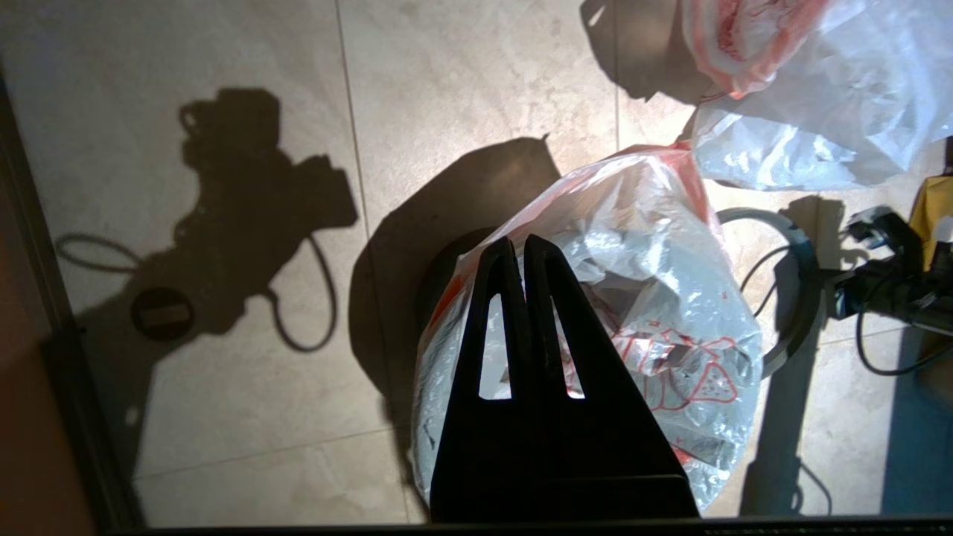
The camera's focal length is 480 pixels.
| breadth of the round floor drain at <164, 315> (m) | 0.064 |
